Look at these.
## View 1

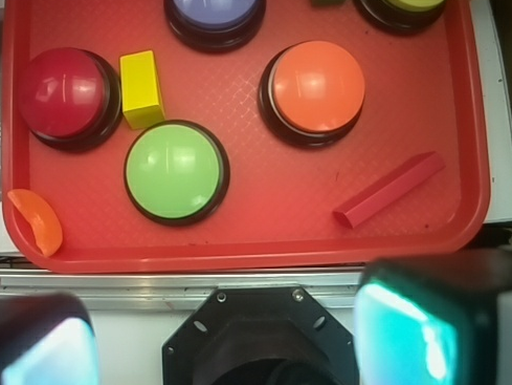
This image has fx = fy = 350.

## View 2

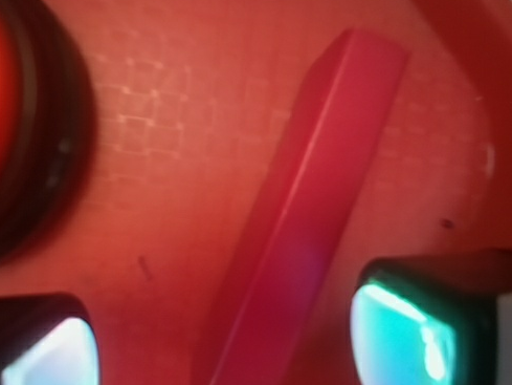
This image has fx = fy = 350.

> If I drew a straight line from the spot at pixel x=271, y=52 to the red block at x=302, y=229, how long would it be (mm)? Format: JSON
{"estimate_mm": 56}
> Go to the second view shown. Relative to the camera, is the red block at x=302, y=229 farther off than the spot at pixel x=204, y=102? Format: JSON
{"estimate": false}
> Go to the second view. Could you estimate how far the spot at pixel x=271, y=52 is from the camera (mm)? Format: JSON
{"estimate_mm": 100}
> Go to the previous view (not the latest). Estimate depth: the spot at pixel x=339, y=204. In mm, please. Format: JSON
{"estimate_mm": 299}
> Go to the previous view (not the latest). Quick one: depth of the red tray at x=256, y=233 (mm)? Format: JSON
{"estimate_mm": 294}
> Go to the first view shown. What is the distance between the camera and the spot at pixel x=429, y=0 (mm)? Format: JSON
{"estimate_mm": 285}
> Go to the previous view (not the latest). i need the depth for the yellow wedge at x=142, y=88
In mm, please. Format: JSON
{"estimate_mm": 271}
